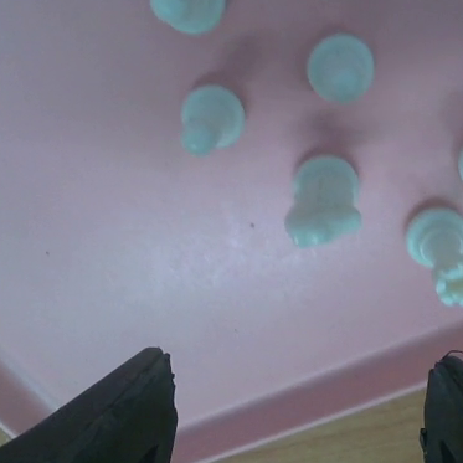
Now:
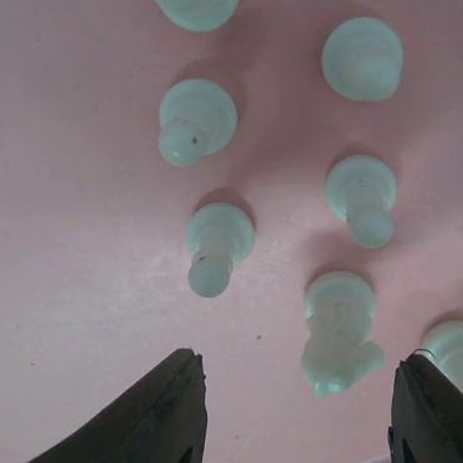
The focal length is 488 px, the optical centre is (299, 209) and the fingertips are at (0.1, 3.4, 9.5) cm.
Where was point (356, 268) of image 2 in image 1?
[341, 152]
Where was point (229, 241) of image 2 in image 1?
[220, 117]
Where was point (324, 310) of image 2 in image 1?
[308, 184]
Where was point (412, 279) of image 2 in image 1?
[394, 164]
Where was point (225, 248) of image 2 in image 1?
[216, 121]
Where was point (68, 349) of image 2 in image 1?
[80, 239]
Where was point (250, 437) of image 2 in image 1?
[248, 330]
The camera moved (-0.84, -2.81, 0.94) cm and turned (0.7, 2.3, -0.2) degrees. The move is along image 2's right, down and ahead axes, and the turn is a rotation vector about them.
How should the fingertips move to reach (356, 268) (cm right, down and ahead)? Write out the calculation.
In image 1: (341, 152)
Lens distortion: small
With the camera's turn undone = (341, 152) rotated by (-0.7, -2.3, 0.2) degrees = (321, 158)
Parallax in y = 158 - 268 = -110 px
Pixels from centre = 158 - 209 = -51 px
Depth = (focal length · move down - pixels from centre · move ahead) / parallax = (488 · (-2.81) - (-51) · 0.94) / (-110) = (-1371.28 - (-47.94)) / (-110) = -1323.34 / (-110) = 12.0 cm
Right of the camera = (x - centre x) · depth / focal length = (356 - 299) · 12.0 / 488 = 1.4 cm
Down from the camera = (y - centre y) · depth / focal length = (268 - 209) · 12.0 / 488 = 1.5 cm
Offset = (right, down, depth) - fingertips = (1.4, 1.5, 12.0) - (0.1, 3.4, 9.5) = (1.3, -1.9, 2.5) cm
Between the fingers? no
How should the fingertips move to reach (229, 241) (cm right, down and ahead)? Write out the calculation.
In image 1: (220, 117)
Lens distortion: small
With the camera's turn undone = (220, 117) rotated by (-0.7, -2.3, 0.2) degrees = (200, 122)
Parallax in y = 122 - 241 = -119 px
Pixels from centre = 122 - 209 = -87 px
Depth = (focal length · move down - pixels from centre · move ahead) / parallax = (488 · (-2.81) - (-87) · 0.94) / (-119) = (-1371.28 - (-81.78)) / (-119) = -1289.5 / (-119) = 10.8 cm
Right of the camera = (x - centre x) · depth / focal length = (229 - 299) · 10.8 / 488 = -1.5 cm
Down from the camera = (y - centre y) · depth / focal length = (241 - 209) · 10.8 / 488 = 0.7 cm
Offset = (right, down, depth) - fingertips = (-1.5, 0.7, 10.8) - (0.1, 3.4, 9.5) = (-1.6, -2.7, 1.3) cm
Between the fingers? no
